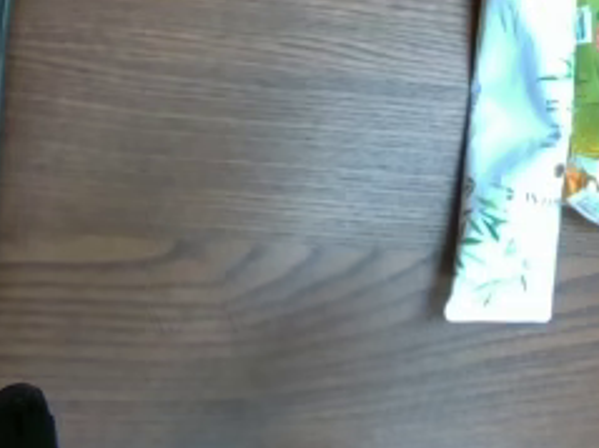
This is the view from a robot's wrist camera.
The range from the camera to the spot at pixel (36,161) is 43.9 centimeters.
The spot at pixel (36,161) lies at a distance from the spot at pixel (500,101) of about 23.5 centimeters.
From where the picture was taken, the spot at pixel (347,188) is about 44.1 centimeters away.
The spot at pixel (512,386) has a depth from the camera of 44.4 centimeters.
